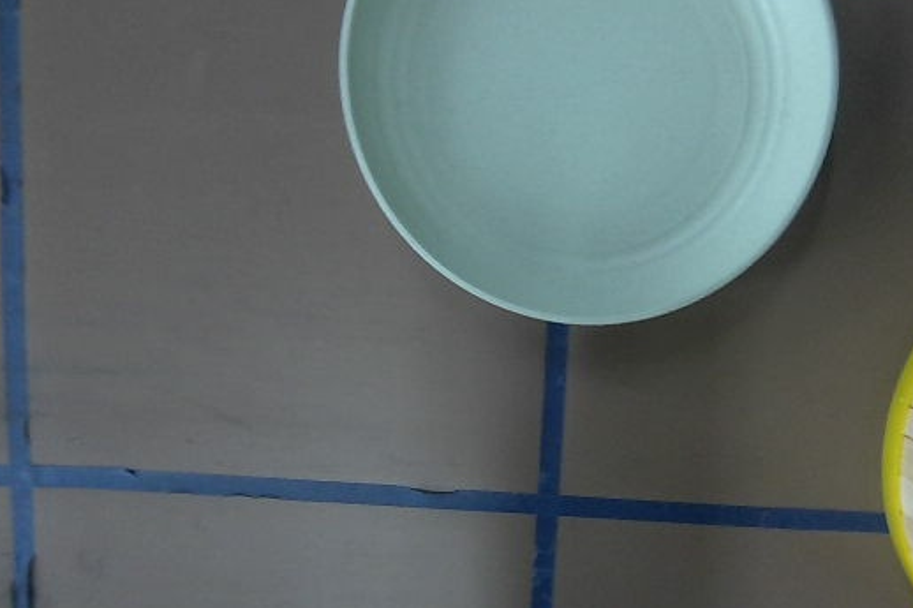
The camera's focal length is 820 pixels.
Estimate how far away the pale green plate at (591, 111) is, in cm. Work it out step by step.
True size ≈ 19.2 cm
Edge pixels: (348, 126), (831, 126)
Size in the image = 831 - 348 = 483 px
Depth = focal length * true size / size in the image = 820 * 19.2 / 483 = 32.6 cm
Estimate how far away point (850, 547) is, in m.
0.374
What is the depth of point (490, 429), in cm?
36.6
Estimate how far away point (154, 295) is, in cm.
35.8
